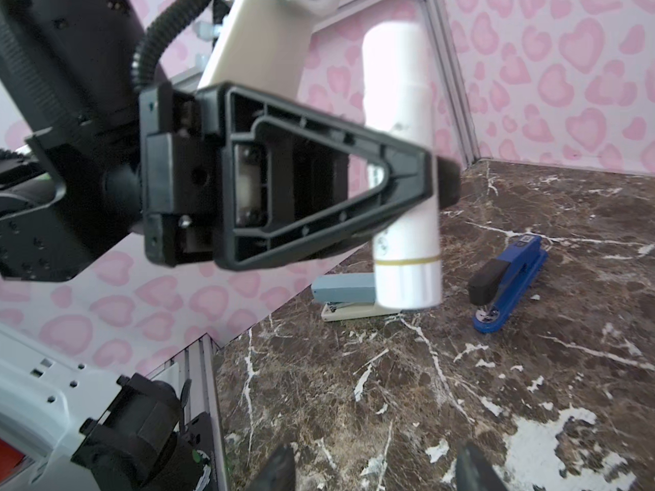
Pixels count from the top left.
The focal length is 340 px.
Treating the picture as a map oriented with north at the top, which is further south: the white glue stick located at (397, 102) or the blue stapler located at (506, 276)?
A: the blue stapler
B: the white glue stick
A
Should the camera swing left or right to carry the blue stapler located at (506, 276) away from the centre of the view?
A: right
B: left
B
Which direction, left or right as seen in the image, should the blue stapler located at (506, 276) be nudged to get it closer to the white glue stick located at (397, 102)?
A: left
B: right
A
In a depth visualization where nearer surfaces are drawn brighter, which would appear darker, the white glue stick located at (397, 102) or the blue stapler located at (506, 276)?
A: the blue stapler
B: the white glue stick
A
With depth measured from the camera, does `depth(the white glue stick located at (397, 102)) < depth(the blue stapler located at (506, 276))` hold?
A: no
B: yes
B
